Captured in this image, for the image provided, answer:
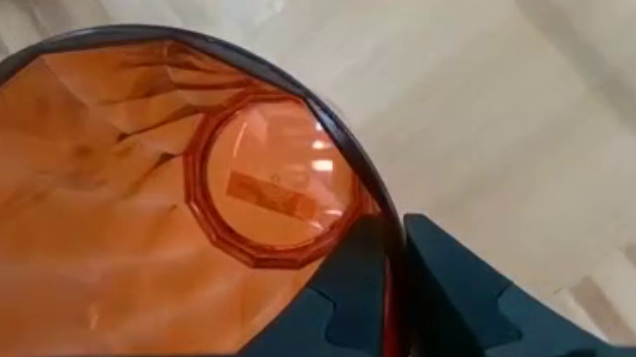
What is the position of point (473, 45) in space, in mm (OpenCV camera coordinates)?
(77, -66, 270)

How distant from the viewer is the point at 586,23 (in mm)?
254

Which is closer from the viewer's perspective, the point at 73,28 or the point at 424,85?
the point at 424,85

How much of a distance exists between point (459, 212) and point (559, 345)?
0.209 meters

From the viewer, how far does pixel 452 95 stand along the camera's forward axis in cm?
27.1

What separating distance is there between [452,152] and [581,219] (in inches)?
2.58

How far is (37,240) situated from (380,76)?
0.190 metres

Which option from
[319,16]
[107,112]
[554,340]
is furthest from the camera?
[319,16]

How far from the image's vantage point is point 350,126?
28.4cm

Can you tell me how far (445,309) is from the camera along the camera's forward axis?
0.071 metres

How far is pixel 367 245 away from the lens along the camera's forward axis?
3.56 inches

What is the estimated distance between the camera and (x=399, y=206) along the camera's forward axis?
274mm

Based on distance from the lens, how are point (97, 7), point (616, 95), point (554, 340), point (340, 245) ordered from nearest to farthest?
point (554, 340) < point (340, 245) < point (616, 95) < point (97, 7)

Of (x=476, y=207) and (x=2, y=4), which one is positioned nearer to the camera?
(x=476, y=207)

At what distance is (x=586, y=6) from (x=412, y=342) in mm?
226

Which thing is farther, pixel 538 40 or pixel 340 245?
pixel 538 40

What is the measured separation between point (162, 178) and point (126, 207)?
1.1cm

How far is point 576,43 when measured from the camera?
10.04 inches

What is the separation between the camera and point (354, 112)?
28.5cm

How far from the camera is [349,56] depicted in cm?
28.9

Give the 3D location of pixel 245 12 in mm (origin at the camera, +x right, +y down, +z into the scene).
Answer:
(-61, -141, 472)

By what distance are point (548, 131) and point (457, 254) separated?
193 millimetres

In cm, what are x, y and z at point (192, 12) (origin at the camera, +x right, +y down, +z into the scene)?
(-10.9, -14.5, 48.6)
